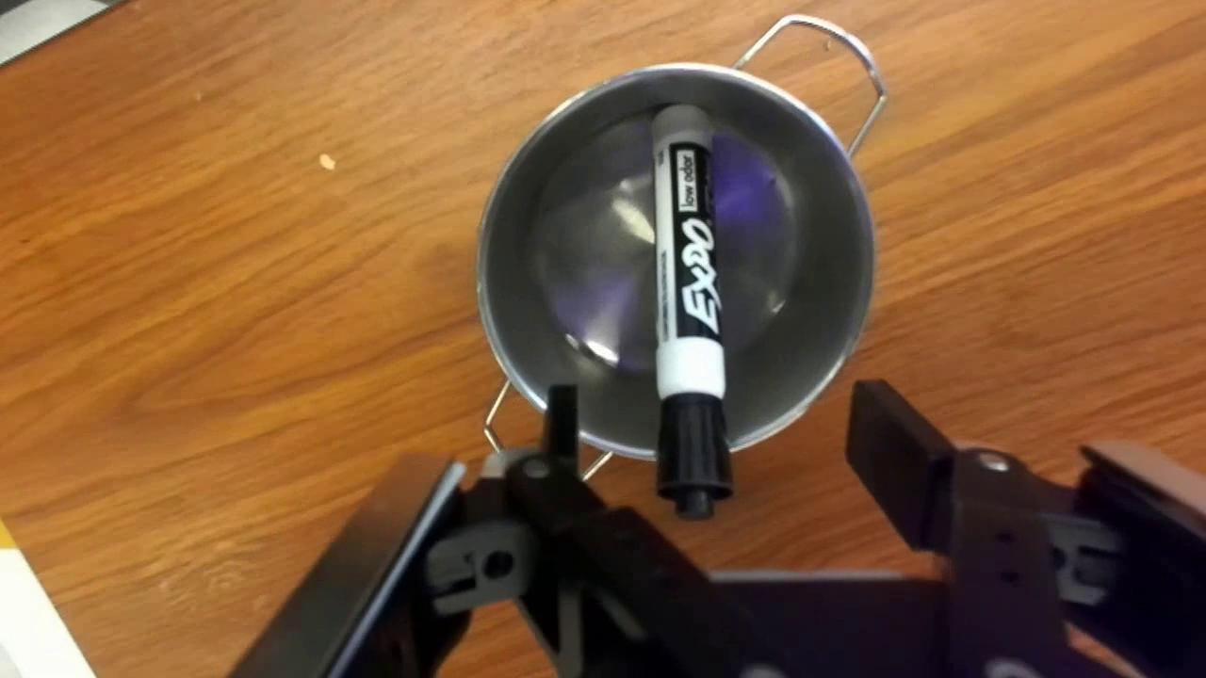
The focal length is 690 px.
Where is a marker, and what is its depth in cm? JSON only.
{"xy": [692, 445], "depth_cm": 17.3}
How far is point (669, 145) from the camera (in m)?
0.20
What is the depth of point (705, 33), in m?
0.22
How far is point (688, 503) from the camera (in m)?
0.17
